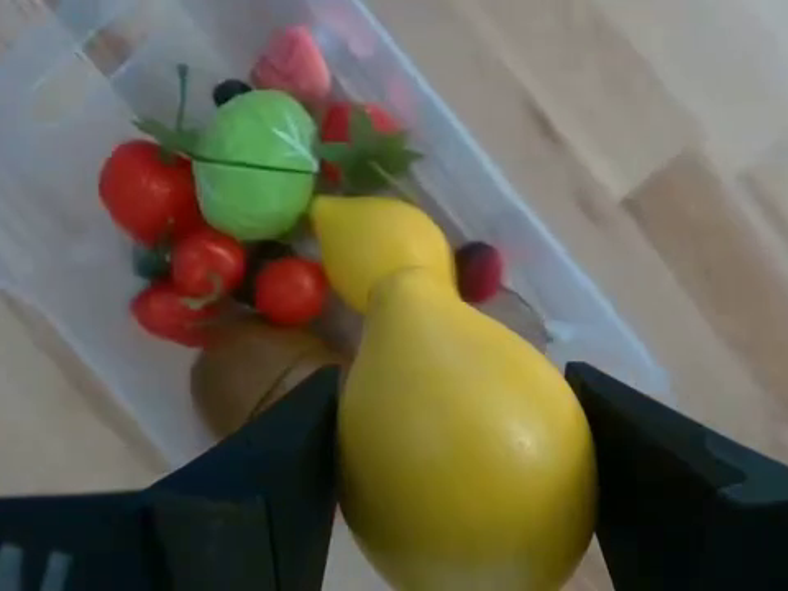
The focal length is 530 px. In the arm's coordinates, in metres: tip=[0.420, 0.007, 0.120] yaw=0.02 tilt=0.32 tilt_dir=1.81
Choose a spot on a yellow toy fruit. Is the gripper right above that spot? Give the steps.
Yellow toy fruit: at (460, 442)
Where the gripper would land: (458, 388)
Gap right in the image: about -0.001 m
Gap up in the image: about -0.001 m
Image right, in the arm's axes = (cos(yaw), sin(yaw)) = (cos(0.02), sin(0.02)) = (1.000, 0.020)
Image up, in the arm's axes = (-sin(yaw), cos(yaw)) = (-0.020, 1.000)
Move = gap right * image right + gap up * image up = -0.001 * (1.000, 0.020) + (-0.001) * (-0.020, 1.000) = (-0.001, -0.001) m
Goal = tip + move = (0.420, 0.007) + (-0.001, -0.001) = (0.419, 0.006) m
Length of the move = sqrt((-0.001)^2 + (-0.001)^2) = 0.001 m
Lined up (within 0.02 m)? 0.001 < 0.02, so yes
